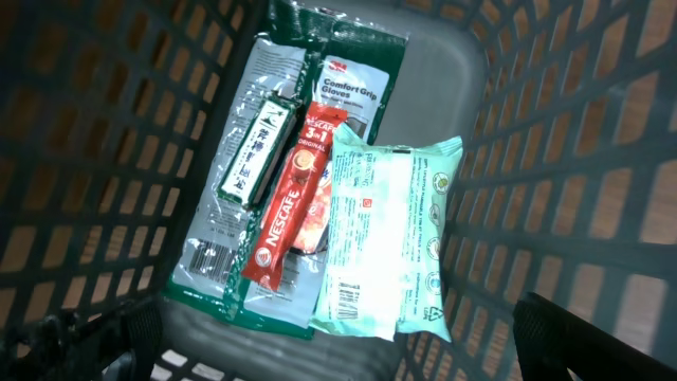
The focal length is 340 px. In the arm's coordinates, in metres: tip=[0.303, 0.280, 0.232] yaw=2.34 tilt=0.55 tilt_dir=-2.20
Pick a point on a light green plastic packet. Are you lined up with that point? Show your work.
Light green plastic packet: at (379, 300)
Spot straight below the gripper: (355, 265)
Error right in the image ≈ 0.014 m
Error up in the image ≈ -0.019 m
Image right, in the arm's axes = (cos(yaw), sin(yaw)) = (cos(2.34), sin(2.34)) = (-0.696, 0.718)
Image up, in the arm's axes = (-sin(yaw), cos(yaw)) = (-0.718, -0.696)
Move = error right × image right + error up × image up = 0.014 × (-0.696, 0.718) + (-0.019) × (-0.718, -0.696) = (0.004, 0.023) m
Target = tip + move = (0.303, 0.280) + (0.004, 0.023) = (0.307, 0.303) m
Distance to move = √(0.004² + 0.023²) = 0.023 m
Lined up (within 0.02 m)? 0.023 ≥ 0.02, so no
